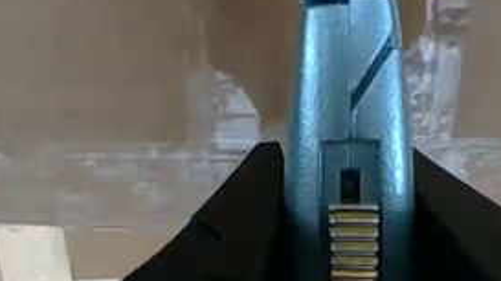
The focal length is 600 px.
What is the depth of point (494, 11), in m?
0.12
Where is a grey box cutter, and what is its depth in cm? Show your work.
Position in the image: (342, 90)
Endpoints: (289, 146), (410, 146)
Span in the image = 410 − 289 = 121 px
Actual span ≈ 1.6 cm
Depth = focal length × actual span / span in the image = 600 × 1.6 / 121 = 7.9 cm
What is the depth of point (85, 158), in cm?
12.6
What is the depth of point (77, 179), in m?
0.13
